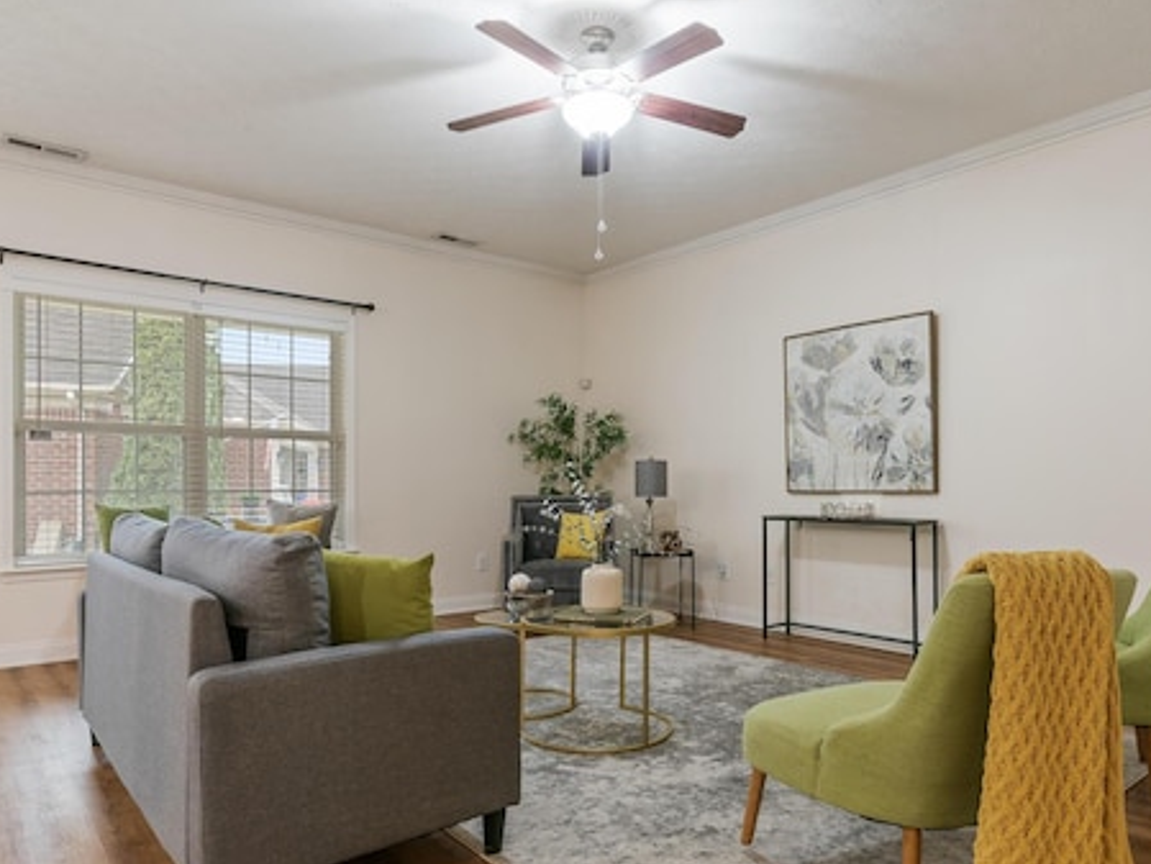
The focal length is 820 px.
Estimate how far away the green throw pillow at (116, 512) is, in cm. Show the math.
Opposite edges: (95, 517), (169, 517)
True size: about 35.8 cm
Apparent size = 169 - 95 = 74 px
Depth = focal length * true size / apparent size = 820 * 35.8 / 74 = 396.7 cm
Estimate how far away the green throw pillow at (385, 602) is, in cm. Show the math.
Opposite edges: (328, 596), (432, 596)
True size: about 26.9 cm
Apparent size = 432 - 328 = 104 px
Depth = focal length * true size / apparent size = 820 * 26.9 / 104 = 212.1 cm
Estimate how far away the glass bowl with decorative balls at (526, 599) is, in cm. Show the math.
Opposite edges: (504, 596), (554, 596)
True size: about 20.0 cm
Apparent size = 554 - 504 = 50 px
Depth = focal length * true size / apparent size = 820 * 20.0 / 50 = 328.0 cm
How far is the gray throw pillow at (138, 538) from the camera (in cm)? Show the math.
Opposite edges: (109, 533), (163, 545)
True size: about 18.6 cm
Apparent size = sqrt((163 - 109)^2 + (545 - 533)^2) = 55 px
Depth = focal length * true size / apparent size = 820 * 18.6 / 55 = 277.3 cm
